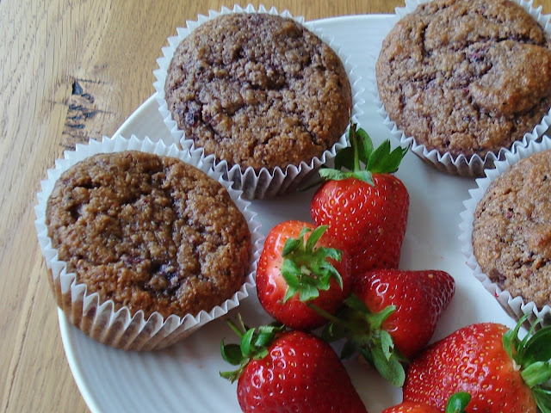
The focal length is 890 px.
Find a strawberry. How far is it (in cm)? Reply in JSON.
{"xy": [365, 203], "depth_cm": 28.8}
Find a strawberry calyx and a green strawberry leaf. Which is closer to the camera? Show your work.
Strawberry calyx: at (366, 337), depth ~ 27.2 cm
Green strawberry leaf: at (363, 157), depth ~ 29.9 cm
Compare the depths: 27.2 < 29.9
Closer to the camera: strawberry calyx
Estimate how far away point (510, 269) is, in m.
0.287
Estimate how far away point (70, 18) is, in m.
0.370
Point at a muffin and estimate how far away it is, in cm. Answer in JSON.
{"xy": [144, 246], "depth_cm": 28.0}
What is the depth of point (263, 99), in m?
0.312
